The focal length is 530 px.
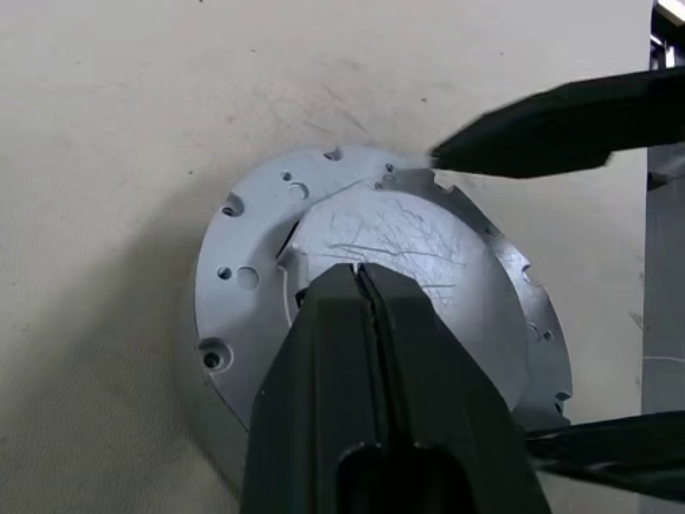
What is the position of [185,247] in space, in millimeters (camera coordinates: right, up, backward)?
(-42, 3, -140)

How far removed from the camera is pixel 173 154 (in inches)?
6.03

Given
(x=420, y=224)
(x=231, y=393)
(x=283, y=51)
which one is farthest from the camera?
(x=283, y=51)

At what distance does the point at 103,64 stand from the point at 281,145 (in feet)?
0.201

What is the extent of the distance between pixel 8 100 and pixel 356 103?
0.391ft

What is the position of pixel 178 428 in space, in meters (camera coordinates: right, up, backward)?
(-0.037, -0.039, -0.117)

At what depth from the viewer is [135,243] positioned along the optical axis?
0.134 m

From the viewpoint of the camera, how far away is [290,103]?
188 millimetres

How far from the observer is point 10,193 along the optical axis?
126 mm

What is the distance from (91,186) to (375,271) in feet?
0.277

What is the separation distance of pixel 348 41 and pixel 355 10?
0.025 m

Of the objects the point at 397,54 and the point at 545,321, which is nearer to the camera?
the point at 545,321

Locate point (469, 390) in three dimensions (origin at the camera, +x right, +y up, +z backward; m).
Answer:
(0.015, -0.016, -0.066)

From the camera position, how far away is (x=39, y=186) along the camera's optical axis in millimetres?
130

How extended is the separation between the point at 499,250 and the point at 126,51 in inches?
5.17

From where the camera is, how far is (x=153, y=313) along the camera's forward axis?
128 millimetres

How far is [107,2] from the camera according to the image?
0.171 metres

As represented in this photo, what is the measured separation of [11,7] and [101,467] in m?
0.139

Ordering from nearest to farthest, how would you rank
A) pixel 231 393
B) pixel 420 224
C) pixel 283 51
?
1. pixel 231 393
2. pixel 420 224
3. pixel 283 51

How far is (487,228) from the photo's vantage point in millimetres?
147

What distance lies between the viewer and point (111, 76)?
157 millimetres

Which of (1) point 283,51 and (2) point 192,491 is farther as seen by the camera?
(1) point 283,51

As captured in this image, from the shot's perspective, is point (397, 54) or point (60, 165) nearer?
point (60, 165)
